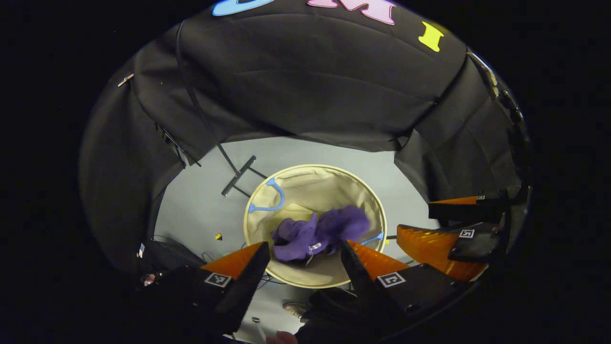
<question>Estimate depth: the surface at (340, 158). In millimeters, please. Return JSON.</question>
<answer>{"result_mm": 956}</answer>
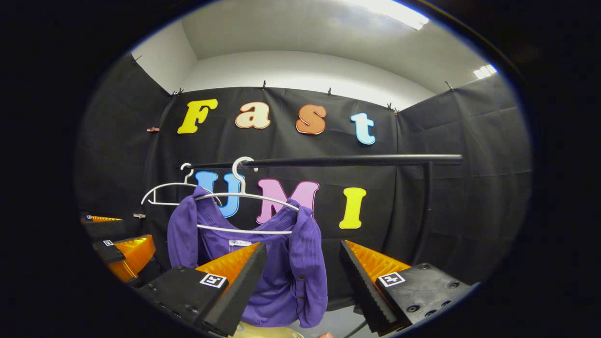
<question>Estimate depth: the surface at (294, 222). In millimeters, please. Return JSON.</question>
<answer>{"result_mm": 353}</answer>
